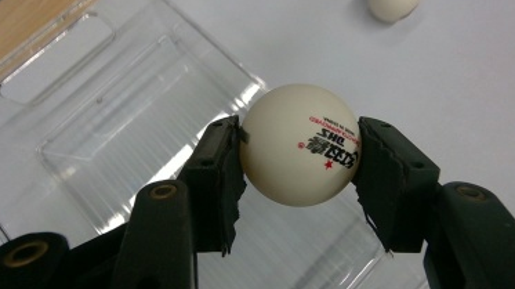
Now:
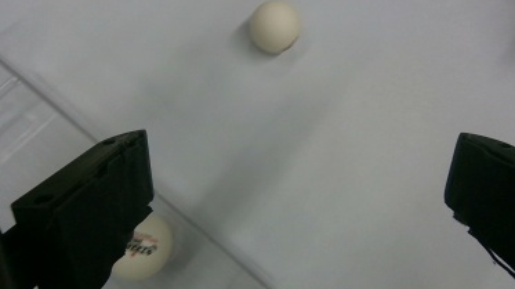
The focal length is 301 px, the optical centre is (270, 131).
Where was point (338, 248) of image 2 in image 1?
hidden
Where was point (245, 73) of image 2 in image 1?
[358, 41]
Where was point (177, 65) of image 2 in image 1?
[296, 31]
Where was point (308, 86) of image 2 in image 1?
[421, 55]
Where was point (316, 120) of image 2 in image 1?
[429, 89]
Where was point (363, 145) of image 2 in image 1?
[478, 117]
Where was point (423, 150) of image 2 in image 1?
out of view
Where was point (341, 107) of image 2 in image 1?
[455, 77]
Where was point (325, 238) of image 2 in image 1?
hidden
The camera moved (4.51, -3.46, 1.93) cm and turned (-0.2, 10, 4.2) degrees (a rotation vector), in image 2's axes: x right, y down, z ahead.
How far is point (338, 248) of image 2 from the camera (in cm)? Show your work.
In image 1: hidden, so can't triangulate
Depth: about 22.4 cm
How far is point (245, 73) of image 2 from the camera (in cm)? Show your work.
In image 1: (358, 41)
Lens distortion: small
Without the rotation = (358, 41) rotated by (0.2, -10, -4.2) degrees = (297, 39)
Shift in x = 297 - 245 = 52 px
Pixels from centre = 297 - 270 = 27 px
Depth = (focal length * move right - pixels from centre * move ahead) / shift = (301 * 4.51 - 27 * 1.93) / 52 = (1357.51 - 52.11) / 52 = 1305.4 / 52 = 25.1 cm
